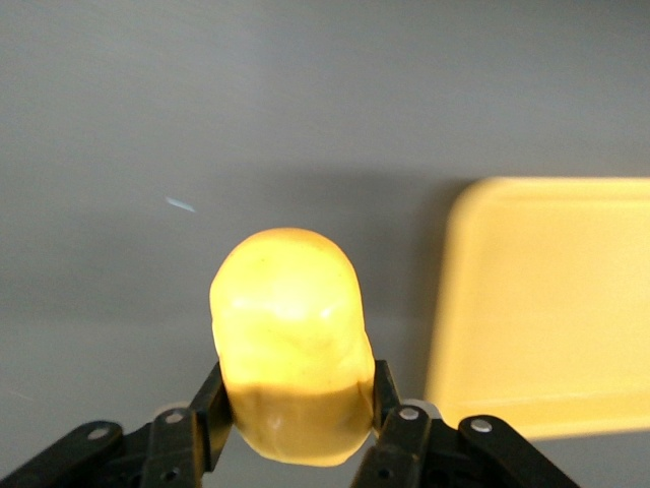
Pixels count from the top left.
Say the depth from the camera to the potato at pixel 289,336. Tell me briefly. 0.123 metres, roughly.
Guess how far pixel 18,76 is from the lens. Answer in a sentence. I'd say 0.254 metres.
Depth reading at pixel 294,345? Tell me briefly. About 0.124 metres.
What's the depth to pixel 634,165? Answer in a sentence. Pixel 634,165 sits about 0.329 metres away.
